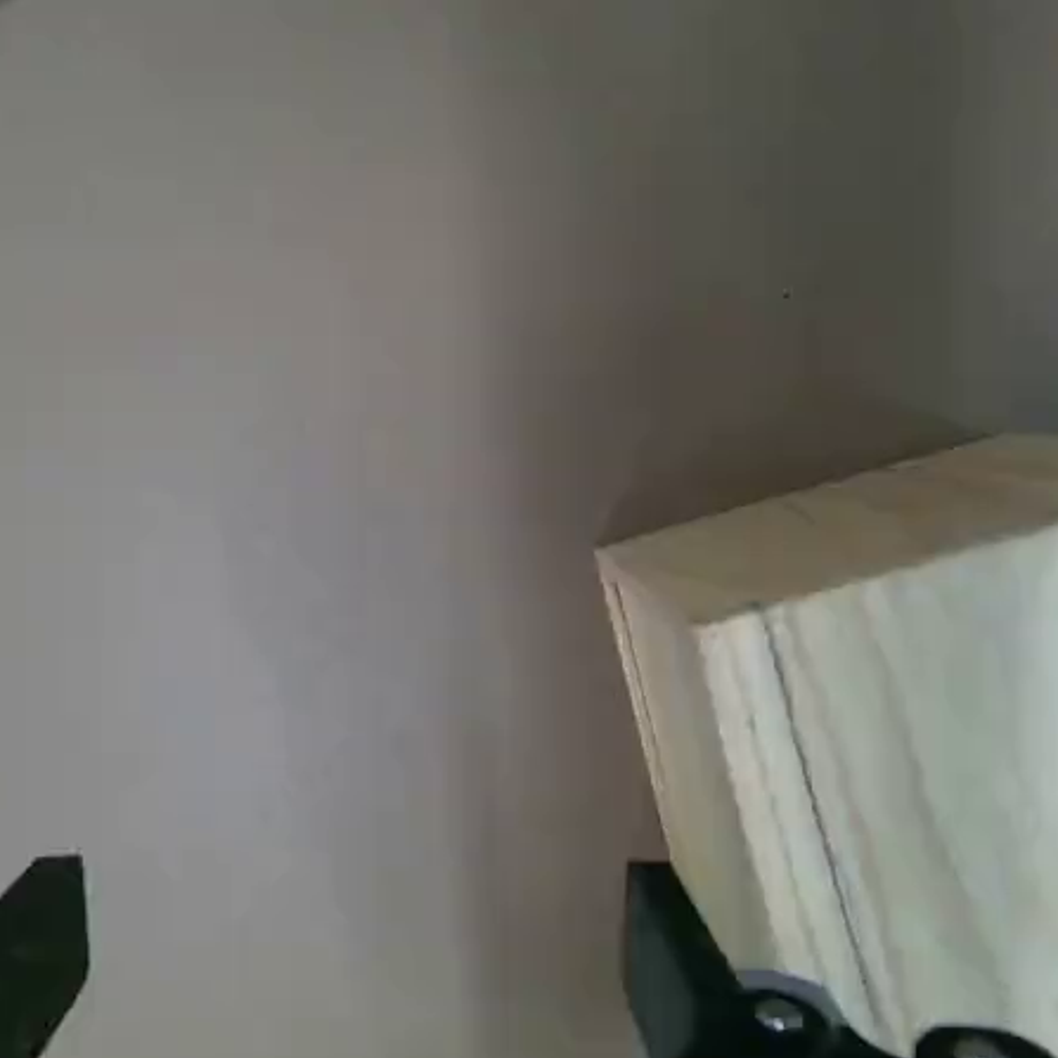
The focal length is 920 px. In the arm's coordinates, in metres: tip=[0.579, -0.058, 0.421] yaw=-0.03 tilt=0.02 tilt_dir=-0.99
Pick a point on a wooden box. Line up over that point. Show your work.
Wooden box: pixel (926, 704)
Going straight down, the gripper lands at: (397, 559)
Gap right in the picture ≈ 0.223 m
Gap up in the picture ≈ -0.036 m
Picture right, in the arm's axes = (cos(yaw), sin(yaw)) = (cos(-0.03), sin(-0.03)) = (1.000, -0.030)
Picture up, in the arm's axes = (-sin(yaw), cos(yaw)) = (0.030, 1.000)
Move = gap right · picture right + gap up · picture up = 0.223 · (1.000, -0.030) + (-0.036) · (0.030, 1.000) = (0.222, -0.043) m
Goal = tip + move = (0.579, -0.058) + (0.222, -0.043) = (0.801, -0.101) m
Distance to move = √(0.222² + (-0.043)²) = 0.226 m
Lined up to begin with (within 0.02 m)? 0.226 ≥ 0.02, so no
